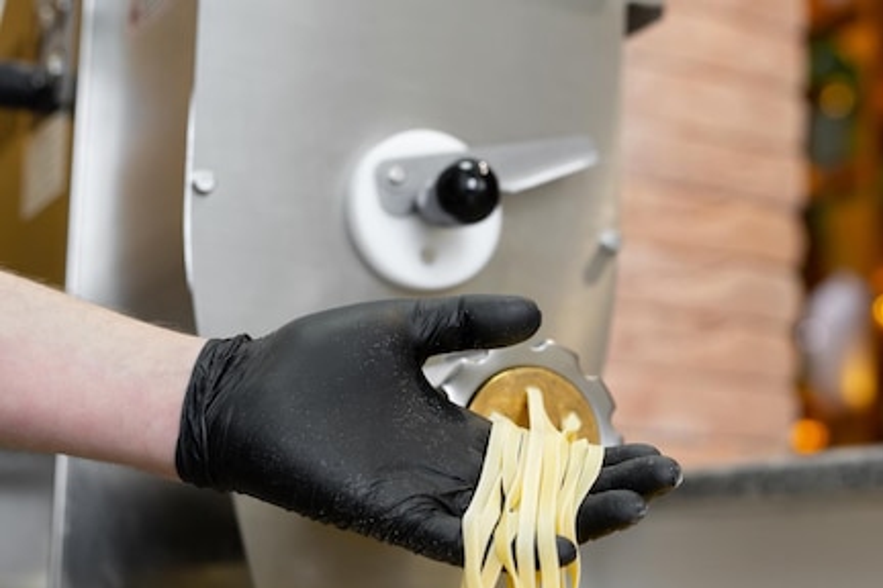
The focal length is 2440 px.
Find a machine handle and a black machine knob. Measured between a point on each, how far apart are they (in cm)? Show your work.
Machine handle: pixel (499, 164), depth ≈ 113.3 cm
Black machine knob: pixel (460, 194), depth ≈ 107.4 cm
Offset across the image ≈ 2.4 cm
Depth offset = 113.3 − 107.4 = 5.9 cm
Distance = √(offset across the image² + depth offset²) = √(2.4² + 5.9²) = 6.4 cm
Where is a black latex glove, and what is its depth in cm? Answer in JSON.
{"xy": [377, 423], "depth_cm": 97.3}
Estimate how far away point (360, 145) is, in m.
1.114
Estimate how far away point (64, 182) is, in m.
1.187
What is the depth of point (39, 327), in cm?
99.3
